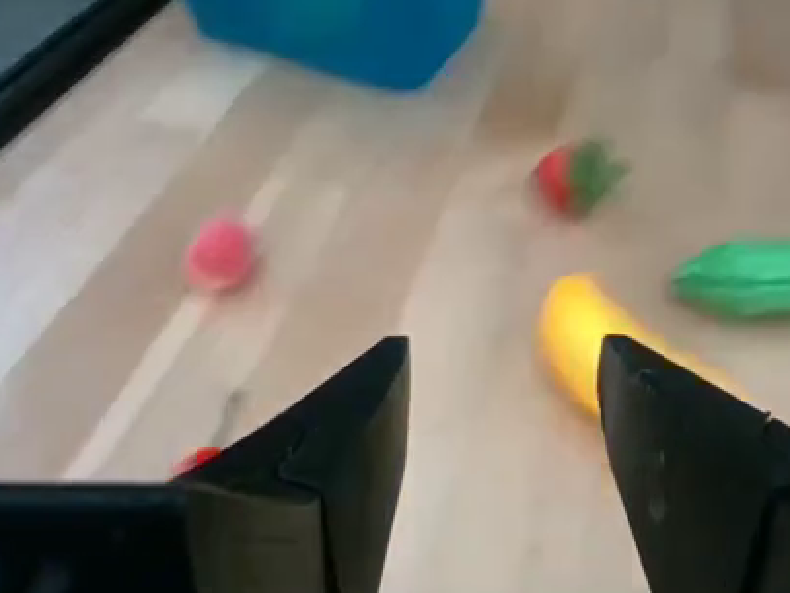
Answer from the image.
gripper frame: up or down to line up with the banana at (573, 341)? down
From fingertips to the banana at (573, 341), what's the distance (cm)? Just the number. 13.5
